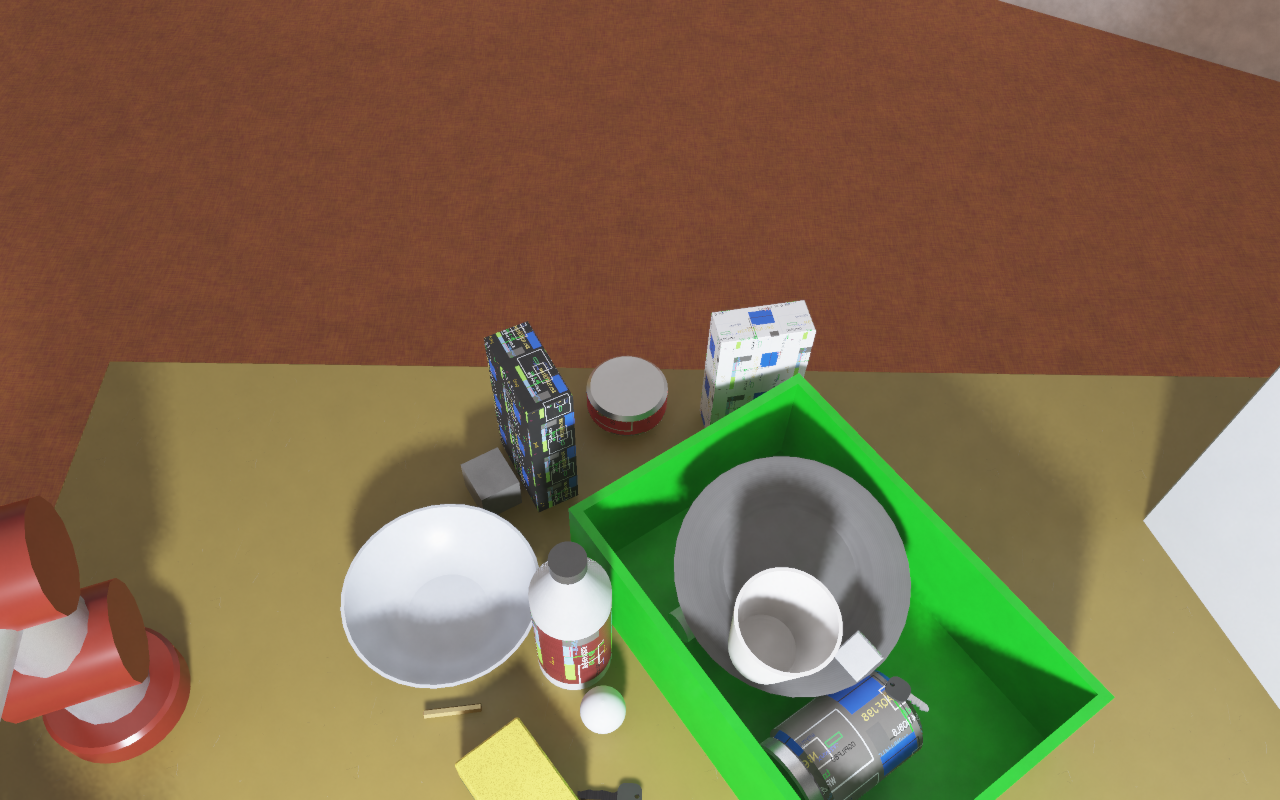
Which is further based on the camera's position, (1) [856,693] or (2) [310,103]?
(2) [310,103]

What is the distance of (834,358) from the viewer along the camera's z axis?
212.7 cm

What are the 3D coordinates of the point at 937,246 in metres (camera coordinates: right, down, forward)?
(0.681, -0.351, 2.321)

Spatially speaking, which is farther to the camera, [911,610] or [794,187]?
[794,187]

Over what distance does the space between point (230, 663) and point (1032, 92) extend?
8.068 feet

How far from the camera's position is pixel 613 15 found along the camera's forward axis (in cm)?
280.1

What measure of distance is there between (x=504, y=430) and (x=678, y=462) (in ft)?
0.62

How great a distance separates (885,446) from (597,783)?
0.45 m

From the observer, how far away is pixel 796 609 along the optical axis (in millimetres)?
828

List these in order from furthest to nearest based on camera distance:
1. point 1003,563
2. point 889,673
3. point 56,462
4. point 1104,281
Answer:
point 1104,281, point 56,462, point 1003,563, point 889,673

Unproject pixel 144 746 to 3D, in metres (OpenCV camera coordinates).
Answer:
(-0.417, 0.292, 0.854)

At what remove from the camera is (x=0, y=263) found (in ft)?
7.30

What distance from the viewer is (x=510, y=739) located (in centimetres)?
83.8

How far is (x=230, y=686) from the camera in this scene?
35.39 inches

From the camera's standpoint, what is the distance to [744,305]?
2.21 m

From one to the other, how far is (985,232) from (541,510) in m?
1.69

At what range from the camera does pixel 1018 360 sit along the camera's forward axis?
2.13 metres
